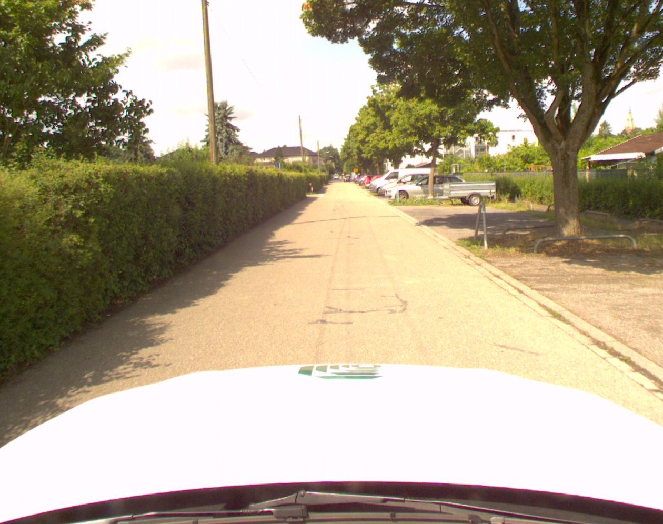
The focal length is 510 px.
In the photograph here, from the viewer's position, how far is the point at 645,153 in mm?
18965

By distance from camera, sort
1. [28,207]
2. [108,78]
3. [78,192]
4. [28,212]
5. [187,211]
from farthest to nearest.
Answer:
[187,211]
[108,78]
[78,192]
[28,207]
[28,212]

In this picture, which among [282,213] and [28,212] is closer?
[28,212]

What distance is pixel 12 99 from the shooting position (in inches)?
280

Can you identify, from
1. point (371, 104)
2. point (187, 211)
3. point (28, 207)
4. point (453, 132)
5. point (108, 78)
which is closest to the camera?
point (28, 207)

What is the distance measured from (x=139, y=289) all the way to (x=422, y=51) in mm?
8410

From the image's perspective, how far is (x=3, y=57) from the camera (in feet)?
20.8

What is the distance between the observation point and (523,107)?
10047mm

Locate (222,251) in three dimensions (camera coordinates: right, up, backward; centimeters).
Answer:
(-214, 23, -1015)

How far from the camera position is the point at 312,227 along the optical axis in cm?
1457

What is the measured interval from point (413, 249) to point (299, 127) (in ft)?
135

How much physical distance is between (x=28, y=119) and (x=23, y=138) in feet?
2.00

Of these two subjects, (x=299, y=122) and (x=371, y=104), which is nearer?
(x=371, y=104)

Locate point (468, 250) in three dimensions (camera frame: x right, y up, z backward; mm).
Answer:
(2625, 254, -9898)

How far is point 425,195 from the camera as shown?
1077 inches

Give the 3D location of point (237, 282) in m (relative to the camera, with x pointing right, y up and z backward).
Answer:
(-1.32, -0.26, -7.31)

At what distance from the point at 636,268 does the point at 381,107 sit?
33436 mm

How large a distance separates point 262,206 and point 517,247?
883 centimetres

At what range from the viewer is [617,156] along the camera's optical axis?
2084 centimetres

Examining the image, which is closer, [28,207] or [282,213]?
[28,207]

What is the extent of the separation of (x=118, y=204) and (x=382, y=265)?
422 centimetres

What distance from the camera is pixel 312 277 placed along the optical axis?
25.0 ft

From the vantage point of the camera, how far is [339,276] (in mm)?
7650
